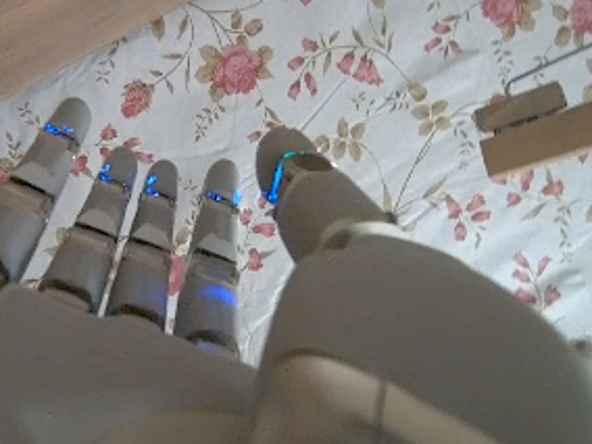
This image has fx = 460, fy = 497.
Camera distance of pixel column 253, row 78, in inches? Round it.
22 inches
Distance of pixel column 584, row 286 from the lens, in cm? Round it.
72 centimeters
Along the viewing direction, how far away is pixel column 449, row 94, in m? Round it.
0.65 meters
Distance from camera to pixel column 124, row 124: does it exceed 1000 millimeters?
no
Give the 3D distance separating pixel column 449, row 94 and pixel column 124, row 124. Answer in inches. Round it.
16 inches
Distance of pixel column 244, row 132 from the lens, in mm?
571 millimeters
